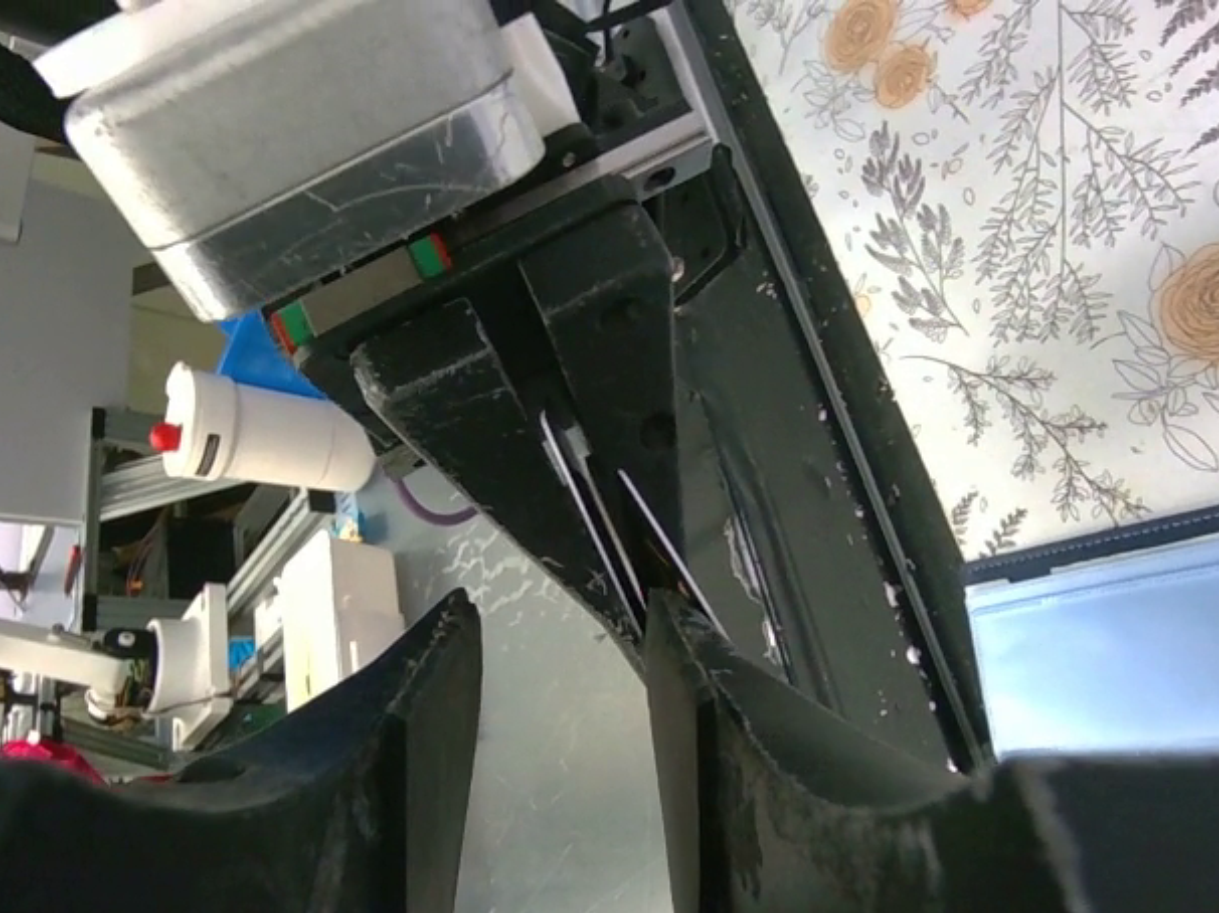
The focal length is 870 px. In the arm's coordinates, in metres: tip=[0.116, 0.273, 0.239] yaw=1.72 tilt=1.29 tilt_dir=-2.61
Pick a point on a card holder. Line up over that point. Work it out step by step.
Card holder: pixel (1153, 644)
Where the gripper would land: (1116, 639)
Gap right in the image ≈ 0.011 m
Gap up in the image ≈ -0.003 m
Image right, in the arm's axes = (cos(yaw), sin(yaw)) = (cos(1.72), sin(1.72)) = (-0.149, 0.989)
Image up, in the arm's axes = (-sin(yaw), cos(yaw)) = (-0.989, -0.149)
Move = gap right × image right + gap up × image up = 0.011 × (-0.149, 0.989) + (-0.003) × (-0.989, -0.149) = (0.001, 0.011) m
Target = tip + move = (0.116, 0.273) + (0.001, 0.011) = (0.117, 0.284) m
Distance to move = √(0.001² + 0.011²) = 0.011 m
Lined up to begin with (within 0.02 m)? 0.011 < 0.02, so yes
